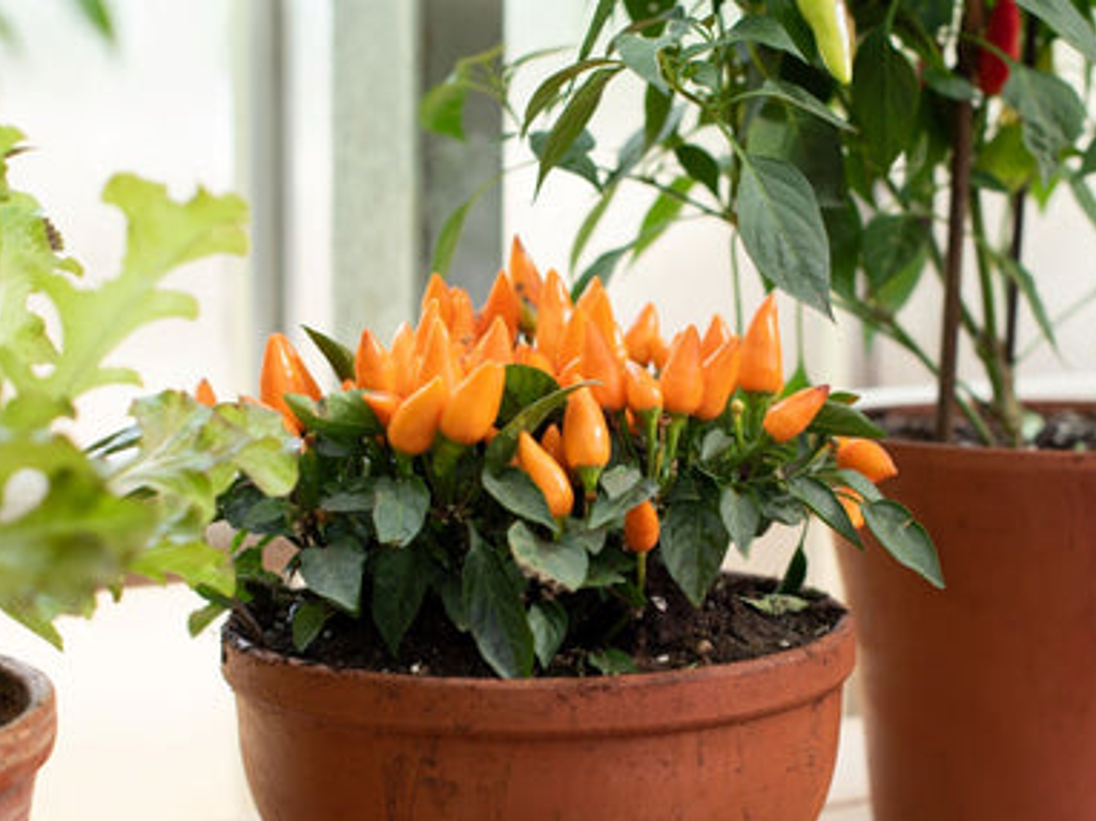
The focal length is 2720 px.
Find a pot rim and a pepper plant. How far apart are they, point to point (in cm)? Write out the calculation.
Pot rim: at (549, 693), depth ≈ 93.1 cm
Pepper plant: at (540, 472), depth ≈ 94.8 cm
Gap across the image ≈ 7.6 cm
Depth gap = 94.8 − 93.1 = 1.7 cm
Straight-line distance = √(gap across the image² + depth gap²) = √(7.6² + 1.7²) = 7.8 cm
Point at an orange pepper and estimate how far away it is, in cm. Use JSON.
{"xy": [761, 351], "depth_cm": 99.5}
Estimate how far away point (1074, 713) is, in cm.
117.3
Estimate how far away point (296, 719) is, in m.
0.964
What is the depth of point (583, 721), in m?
0.933
